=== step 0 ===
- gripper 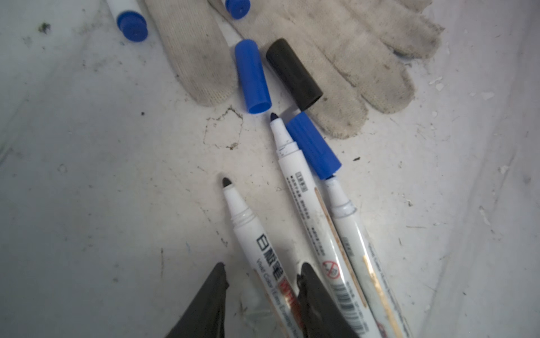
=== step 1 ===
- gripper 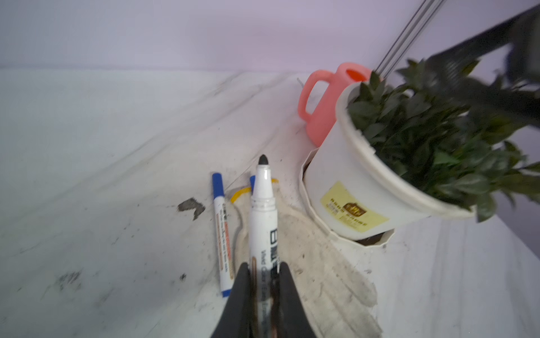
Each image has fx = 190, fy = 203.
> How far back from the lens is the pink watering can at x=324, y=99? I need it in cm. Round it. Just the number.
33
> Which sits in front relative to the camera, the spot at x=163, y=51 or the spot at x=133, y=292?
spot at x=133, y=292
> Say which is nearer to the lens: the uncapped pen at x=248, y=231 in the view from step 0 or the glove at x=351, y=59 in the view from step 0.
uncapped pen
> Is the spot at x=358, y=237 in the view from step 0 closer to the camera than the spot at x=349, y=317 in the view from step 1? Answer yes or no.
Yes
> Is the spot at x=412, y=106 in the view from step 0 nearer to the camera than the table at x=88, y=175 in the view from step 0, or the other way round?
table at x=88, y=175 in the view from step 0
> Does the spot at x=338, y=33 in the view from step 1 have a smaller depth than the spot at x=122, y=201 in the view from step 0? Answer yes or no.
No
